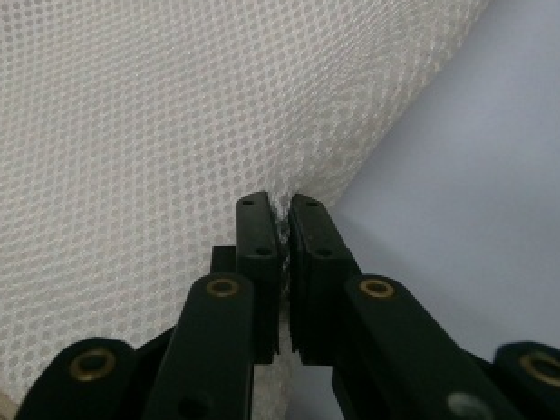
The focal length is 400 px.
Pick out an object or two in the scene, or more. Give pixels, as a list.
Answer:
- mesh bag (84, 158)

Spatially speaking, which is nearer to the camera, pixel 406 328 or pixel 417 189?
pixel 406 328

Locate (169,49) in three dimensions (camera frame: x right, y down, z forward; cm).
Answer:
(-4.2, -6.1, 14.6)

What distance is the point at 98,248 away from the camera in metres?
0.115

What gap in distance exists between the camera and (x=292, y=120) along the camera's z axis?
121mm

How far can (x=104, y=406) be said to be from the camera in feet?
0.156

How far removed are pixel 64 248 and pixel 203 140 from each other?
56 millimetres

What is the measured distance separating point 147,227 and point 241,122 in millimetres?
46

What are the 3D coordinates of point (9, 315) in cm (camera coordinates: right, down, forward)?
(-7.6, 3.0, 10.3)

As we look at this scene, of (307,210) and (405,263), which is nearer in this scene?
(307,210)

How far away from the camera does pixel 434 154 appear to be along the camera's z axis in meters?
0.129

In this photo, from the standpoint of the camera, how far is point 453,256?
0.118 metres

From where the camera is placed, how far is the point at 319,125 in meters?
0.107

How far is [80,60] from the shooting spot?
15.0 cm

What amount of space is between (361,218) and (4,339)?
10.7 centimetres

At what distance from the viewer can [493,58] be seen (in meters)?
0.136

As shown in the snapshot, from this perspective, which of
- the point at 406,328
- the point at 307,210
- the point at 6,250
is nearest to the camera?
the point at 406,328

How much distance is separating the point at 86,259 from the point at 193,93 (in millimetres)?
67
